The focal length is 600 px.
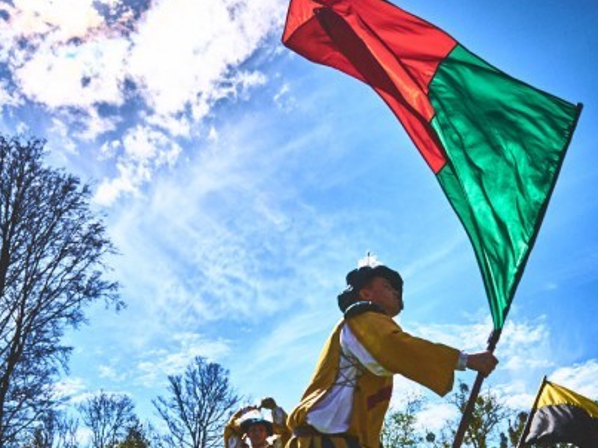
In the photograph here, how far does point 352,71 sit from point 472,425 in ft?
92.1

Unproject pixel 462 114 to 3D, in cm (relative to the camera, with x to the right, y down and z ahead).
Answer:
(124, -81, 458)

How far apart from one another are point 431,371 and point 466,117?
2273 millimetres

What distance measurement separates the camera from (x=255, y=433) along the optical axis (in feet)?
22.6

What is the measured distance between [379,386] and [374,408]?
0.13m

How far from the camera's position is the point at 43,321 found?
18.9 m

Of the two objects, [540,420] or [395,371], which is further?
[540,420]

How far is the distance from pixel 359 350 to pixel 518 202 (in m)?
1.70

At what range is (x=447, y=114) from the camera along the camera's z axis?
4.63 meters

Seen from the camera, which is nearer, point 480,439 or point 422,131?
point 422,131

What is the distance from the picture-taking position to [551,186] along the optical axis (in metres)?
4.01

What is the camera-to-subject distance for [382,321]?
10.6 feet

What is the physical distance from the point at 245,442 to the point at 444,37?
16.0 ft

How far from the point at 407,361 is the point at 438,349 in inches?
7.1

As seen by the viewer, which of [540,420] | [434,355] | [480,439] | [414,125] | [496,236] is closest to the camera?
[434,355]

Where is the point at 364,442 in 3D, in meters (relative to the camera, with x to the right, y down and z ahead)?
(0.36, 1.21, 3.18)

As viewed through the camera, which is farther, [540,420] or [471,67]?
[540,420]

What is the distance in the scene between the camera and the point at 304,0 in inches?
218

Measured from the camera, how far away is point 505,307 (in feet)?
12.1

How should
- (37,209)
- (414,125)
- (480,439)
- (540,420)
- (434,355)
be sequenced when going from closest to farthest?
(434,355), (414,125), (540,420), (37,209), (480,439)

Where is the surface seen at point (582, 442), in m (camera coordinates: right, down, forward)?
(4.18, 3.21, 8.35)

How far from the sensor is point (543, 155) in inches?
163

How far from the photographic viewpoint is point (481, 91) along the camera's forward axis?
457 cm
